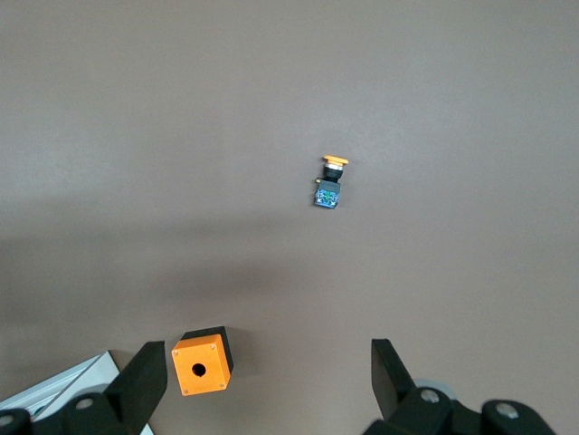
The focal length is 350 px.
- distance from camera to the orange-capped button (mm)? Use a full sentence.
- The orange-capped button appears at a camera distance of 532 millimeters.
- Camera distance of pixel column 166, row 415 (mm)? Use a full sentence.
- Along the camera's viewing axis, pixel column 166, row 415 is 623 millimeters out.
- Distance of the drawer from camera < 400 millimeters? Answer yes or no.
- No drawer in view, so I can't say.
